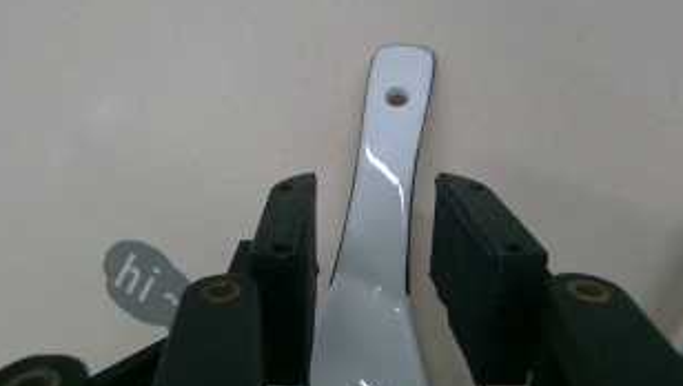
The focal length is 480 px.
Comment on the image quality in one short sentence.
The image is slightly soft and grainy, with fairly dim lighting.
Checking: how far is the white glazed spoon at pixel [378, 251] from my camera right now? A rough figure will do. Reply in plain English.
Around 101 millimeters.
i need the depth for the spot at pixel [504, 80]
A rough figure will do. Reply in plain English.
It's about 130 millimeters away.
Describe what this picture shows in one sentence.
A dark two-jaw gripper is positioned around the handle of a shiny white spoon-like utensil lying on a pale surface, with a grey "hi ~" speech-bubble design to the left.
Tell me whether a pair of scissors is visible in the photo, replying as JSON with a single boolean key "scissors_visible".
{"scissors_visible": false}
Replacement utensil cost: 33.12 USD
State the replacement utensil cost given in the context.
33.12 USD
